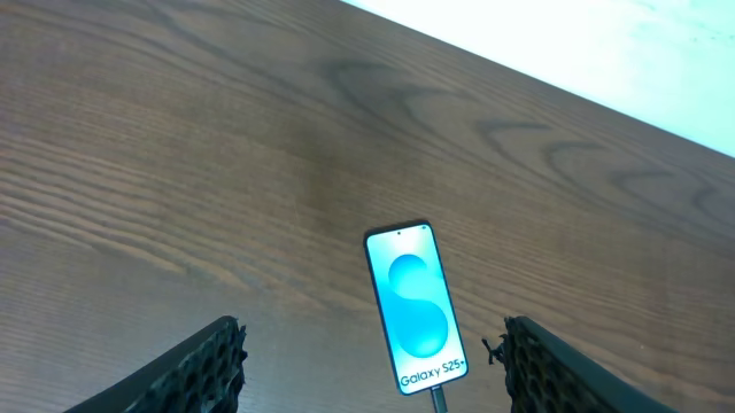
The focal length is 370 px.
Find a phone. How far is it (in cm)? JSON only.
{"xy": [404, 262], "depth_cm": 37.8}
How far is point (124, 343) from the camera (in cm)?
31.0
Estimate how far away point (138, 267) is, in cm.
32.6
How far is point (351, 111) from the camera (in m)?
0.415
